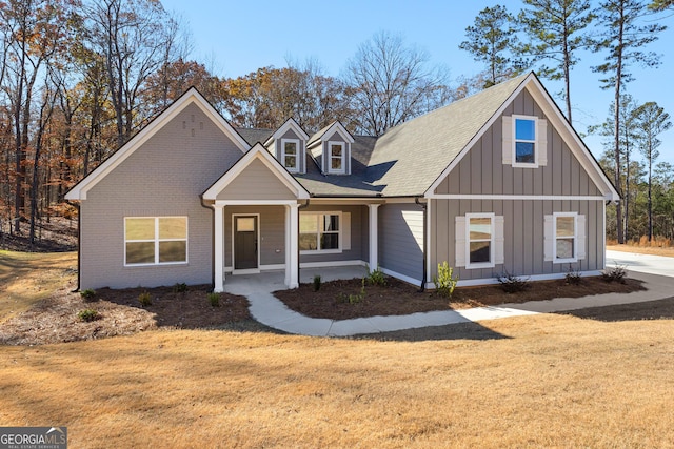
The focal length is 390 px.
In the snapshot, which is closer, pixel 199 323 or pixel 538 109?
pixel 199 323

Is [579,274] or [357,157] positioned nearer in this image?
[579,274]

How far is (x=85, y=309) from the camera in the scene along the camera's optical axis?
955 centimetres

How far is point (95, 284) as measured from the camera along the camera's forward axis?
463 inches

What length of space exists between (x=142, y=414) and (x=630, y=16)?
113 ft

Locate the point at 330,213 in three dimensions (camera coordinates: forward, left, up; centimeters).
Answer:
(1602, 28, 43)

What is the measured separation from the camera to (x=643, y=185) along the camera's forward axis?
118ft

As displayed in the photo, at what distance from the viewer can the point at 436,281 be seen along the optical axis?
38.1 feet

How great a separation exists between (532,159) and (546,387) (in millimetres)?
9925

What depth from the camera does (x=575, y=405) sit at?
4.30 m

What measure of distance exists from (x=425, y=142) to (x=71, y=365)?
12.6 m

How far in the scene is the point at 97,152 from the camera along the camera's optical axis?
2745cm

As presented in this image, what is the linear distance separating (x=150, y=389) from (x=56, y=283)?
1092 centimetres

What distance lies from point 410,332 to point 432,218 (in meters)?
4.56

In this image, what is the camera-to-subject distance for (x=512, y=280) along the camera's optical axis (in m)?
12.0

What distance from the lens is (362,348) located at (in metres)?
6.94

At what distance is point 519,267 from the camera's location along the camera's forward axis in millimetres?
12789

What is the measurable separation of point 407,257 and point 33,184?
25373 millimetres

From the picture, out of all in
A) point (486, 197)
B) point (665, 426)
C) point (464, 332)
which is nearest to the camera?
point (665, 426)

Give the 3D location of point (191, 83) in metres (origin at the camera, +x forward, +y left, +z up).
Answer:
(29.27, 10.88, 10.53)

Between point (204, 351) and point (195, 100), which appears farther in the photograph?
point (195, 100)

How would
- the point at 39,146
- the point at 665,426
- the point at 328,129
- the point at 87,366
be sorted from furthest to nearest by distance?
the point at 39,146 > the point at 328,129 > the point at 87,366 > the point at 665,426

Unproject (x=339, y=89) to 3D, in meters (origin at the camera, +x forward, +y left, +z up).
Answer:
(34.78, -0.23, 11.95)
